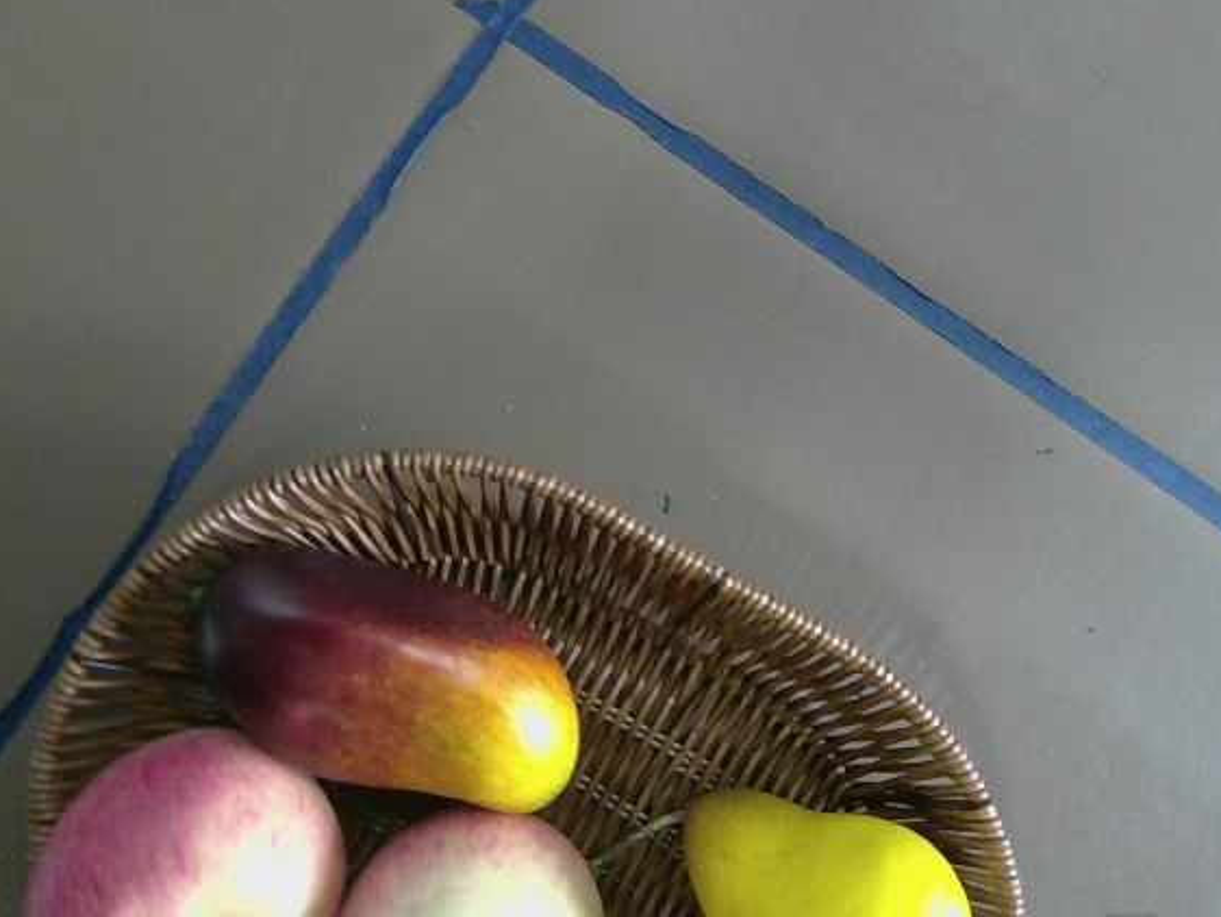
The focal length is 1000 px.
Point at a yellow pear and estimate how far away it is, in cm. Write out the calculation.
Location: (768, 857)
Edges: (687, 852), (939, 852)
Apparent span = 939 - 687 = 252 px
Actual span ≈ 7.7 cm
Depth = focal length · actual span / apparent span = 1000 · 7.7 / 252 = 30.6 cm
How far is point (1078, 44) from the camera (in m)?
0.353
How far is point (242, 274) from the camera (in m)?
0.350
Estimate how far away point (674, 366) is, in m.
0.351
